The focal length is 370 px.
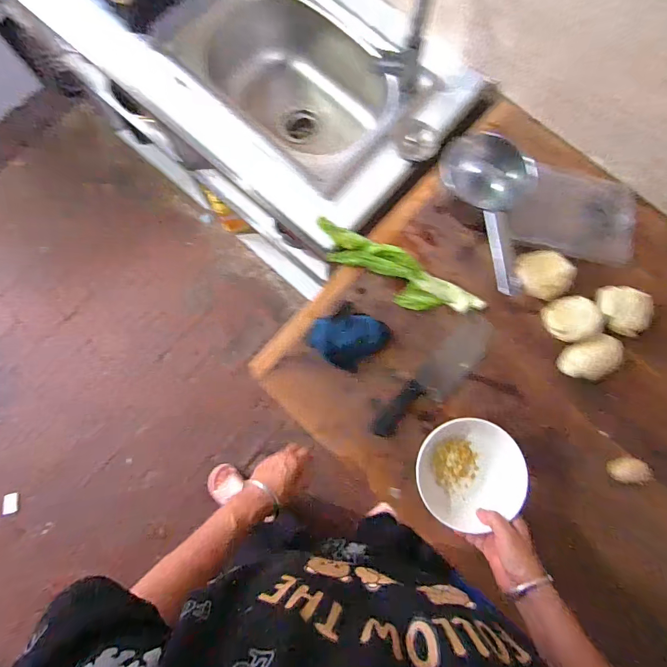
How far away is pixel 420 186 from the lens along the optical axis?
2.371 feet

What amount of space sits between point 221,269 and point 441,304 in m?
1.012

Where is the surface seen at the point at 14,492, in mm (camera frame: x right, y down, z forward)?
(-1083, 539, 1274)

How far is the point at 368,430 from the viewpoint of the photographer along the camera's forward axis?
0.630 meters

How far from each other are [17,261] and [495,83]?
1.764 metres

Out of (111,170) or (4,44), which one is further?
(111,170)

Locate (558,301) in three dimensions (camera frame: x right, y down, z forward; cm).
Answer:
(38.6, -5.4, 64.4)

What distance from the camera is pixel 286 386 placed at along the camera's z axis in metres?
0.638

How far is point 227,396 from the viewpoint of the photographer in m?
1.372

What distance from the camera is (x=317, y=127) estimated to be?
35.99 inches

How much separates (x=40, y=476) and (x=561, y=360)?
160.6cm

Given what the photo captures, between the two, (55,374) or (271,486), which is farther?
(55,374)

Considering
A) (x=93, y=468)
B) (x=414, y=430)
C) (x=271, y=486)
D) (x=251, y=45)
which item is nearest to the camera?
(x=271, y=486)

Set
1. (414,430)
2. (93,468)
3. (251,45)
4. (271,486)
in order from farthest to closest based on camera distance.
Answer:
(93,468)
(251,45)
(414,430)
(271,486)

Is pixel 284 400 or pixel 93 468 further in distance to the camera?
pixel 93 468

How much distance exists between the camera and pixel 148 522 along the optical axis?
4.051ft

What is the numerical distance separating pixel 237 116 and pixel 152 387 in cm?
98.8

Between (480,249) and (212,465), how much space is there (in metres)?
1.112

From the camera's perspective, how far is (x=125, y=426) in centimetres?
132.6

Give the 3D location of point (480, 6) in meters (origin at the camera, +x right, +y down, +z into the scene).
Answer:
(0.258, -0.575, 0.658)

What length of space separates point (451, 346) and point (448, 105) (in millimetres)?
484

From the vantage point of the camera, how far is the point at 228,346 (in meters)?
1.406

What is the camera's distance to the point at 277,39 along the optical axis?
85.2 cm
